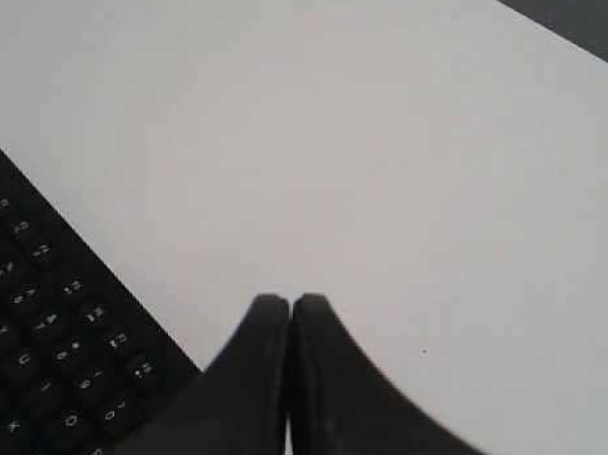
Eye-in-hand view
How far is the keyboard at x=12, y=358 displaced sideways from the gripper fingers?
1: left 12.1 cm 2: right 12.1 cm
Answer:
1
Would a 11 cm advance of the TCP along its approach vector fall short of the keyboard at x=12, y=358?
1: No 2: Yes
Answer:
2
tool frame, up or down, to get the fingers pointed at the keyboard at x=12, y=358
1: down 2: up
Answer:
1
